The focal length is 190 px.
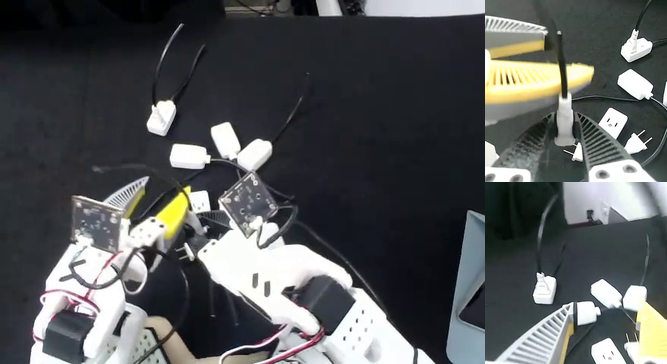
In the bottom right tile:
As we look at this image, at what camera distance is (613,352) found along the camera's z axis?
242 mm

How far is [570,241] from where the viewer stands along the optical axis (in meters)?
0.44

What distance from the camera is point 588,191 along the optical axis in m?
1.34

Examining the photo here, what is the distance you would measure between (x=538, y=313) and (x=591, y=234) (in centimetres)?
23.9

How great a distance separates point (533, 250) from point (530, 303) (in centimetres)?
14.1

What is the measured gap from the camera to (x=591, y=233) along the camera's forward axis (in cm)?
46.5

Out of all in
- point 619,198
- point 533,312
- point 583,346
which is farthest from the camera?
point 619,198

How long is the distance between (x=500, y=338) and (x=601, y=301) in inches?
6.24

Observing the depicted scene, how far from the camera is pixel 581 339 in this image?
27.4 cm

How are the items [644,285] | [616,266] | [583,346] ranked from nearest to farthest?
1. [583,346]
2. [644,285]
3. [616,266]

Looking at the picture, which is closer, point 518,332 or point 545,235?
point 518,332

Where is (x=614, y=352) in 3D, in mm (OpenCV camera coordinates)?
(48, 99, 243)

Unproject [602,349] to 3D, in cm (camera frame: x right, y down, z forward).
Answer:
(3.4, 9.7, 24.4)

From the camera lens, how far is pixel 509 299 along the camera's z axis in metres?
0.33

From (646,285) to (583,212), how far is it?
4.104 feet

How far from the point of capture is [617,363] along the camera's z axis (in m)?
0.23

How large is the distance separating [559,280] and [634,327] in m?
0.15

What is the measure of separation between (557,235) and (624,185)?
76.1 centimetres

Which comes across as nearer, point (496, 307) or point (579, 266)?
point (496, 307)

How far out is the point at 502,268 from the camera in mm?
387

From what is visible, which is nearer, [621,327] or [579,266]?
[621,327]

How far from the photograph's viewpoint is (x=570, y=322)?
4.51 inches

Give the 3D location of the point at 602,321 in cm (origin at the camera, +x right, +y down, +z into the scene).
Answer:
(4.0, 7.3, 29.3)
